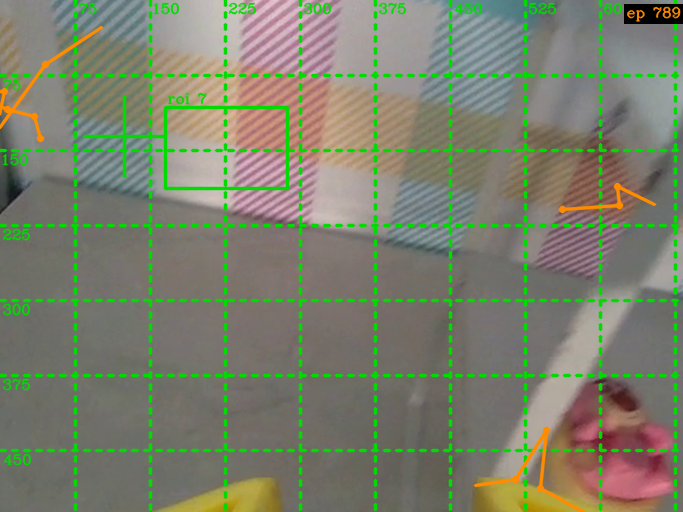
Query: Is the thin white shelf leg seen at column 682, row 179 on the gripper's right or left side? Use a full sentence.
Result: To bring the tool in line with the thin white shelf leg seen at column 682, row 179, nudge it right.
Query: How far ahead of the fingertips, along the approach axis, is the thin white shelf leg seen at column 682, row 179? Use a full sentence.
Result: The thin white shelf leg seen at column 682, row 179 lies ahead of the gripper tips, along the gripper axis, by 0.063 metres.
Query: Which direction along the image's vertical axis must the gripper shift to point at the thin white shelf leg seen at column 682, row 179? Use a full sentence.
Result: To aim directly at the thin white shelf leg seen at column 682, row 179, the end effector must shift, in its own camera frame, up.
